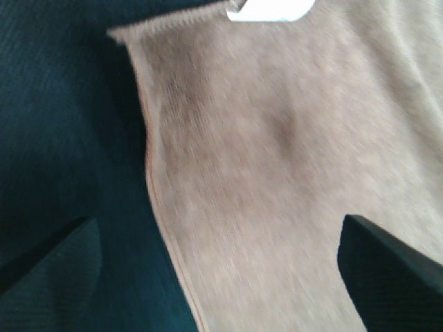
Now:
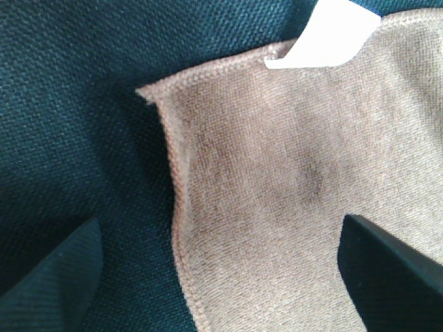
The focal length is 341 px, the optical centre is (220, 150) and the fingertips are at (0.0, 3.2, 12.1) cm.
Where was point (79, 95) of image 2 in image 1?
[58, 42]
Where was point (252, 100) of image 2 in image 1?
[217, 51]
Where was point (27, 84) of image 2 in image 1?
[10, 32]
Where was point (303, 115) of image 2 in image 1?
[264, 66]
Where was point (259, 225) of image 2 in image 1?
[226, 167]
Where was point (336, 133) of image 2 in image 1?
[294, 84]
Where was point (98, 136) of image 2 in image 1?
[76, 82]
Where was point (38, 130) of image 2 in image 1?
[21, 75]
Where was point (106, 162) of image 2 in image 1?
[85, 108]
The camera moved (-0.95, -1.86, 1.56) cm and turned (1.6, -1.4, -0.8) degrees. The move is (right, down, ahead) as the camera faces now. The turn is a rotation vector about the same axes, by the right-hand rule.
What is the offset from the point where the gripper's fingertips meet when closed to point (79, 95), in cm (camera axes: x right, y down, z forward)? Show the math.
Match in image 1: (58, 42)
Lens distortion: small
Without the rotation = (58, 42) rotated by (-1.6, 1.4, 0.8) degrees = (71, 51)
Disparity in y = 51 - 95 = -44 px
Pixels from centre = 51 - 150 = -99 px
Depth = (focal length * move down - pixels from centre * move ahead) / disparity = (341 * (-1.86) - (-99) * 1.56) / (-44) = (-634.26 - (-154.44)) / (-44) = -479.82 / (-44) = 10.9 cm
Right of the camera = (x - centre x) * depth / focal length = (79 - 220) * 10.9 / 341 = -4.5 cm
Down from the camera = (y - centre y) * depth / focal length = (95 - 150) * 10.9 / 341 = -1.8 cm
From the fingertips = (right, down, depth) - fingertips = (-4.5, -1.8, 10.9) - (0.0, 3.2, 12.1) = (-4.5, -5.0, -1.2) cm
Between the fingers? no
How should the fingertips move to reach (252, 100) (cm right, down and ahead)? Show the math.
Match in image 1: (217, 51)
Lens distortion: small
Without the rotation = (217, 51) rotated by (-1.6, 1.4, 0.8) degrees = (227, 61)
Disparity in y = 61 - 100 = -39 px
Pixels from centre = 61 - 150 = -89 px
Depth = (focal length * move down - pixels from centre * move ahead) / disparity = (341 * (-1.86) - (-89) * 1.56) / (-39) = (-634.26 - (-138.84)) / (-39) = -495.42 / (-39) = 12.7 cm
Right of the camera = (x - centre x) * depth / focal length = (252 - 220) * 12.7 / 341 = 1.2 cm
Down from the camera = (y - centre y) * depth / focal length = (100 - 150) * 12.7 / 341 = -1.9 cm
From the fingertips = (right, down, depth) - fingertips = (1.2, -1.9, 12.7) - (0.0, 3.2, 12.1) = (1.2, -5.1, 0.6) cm
Between the fingers? no
